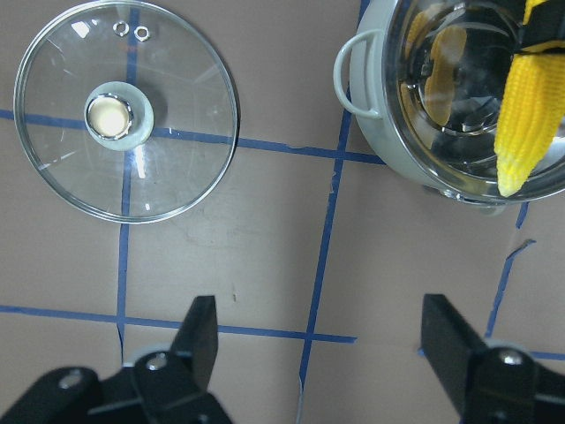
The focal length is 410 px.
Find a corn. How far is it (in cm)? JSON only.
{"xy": [532, 109], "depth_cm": 26.6}
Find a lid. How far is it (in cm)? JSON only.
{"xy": [126, 115], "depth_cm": 39.2}
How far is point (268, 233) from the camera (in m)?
0.50
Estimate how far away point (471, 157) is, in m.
0.44
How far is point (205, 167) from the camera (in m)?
0.47
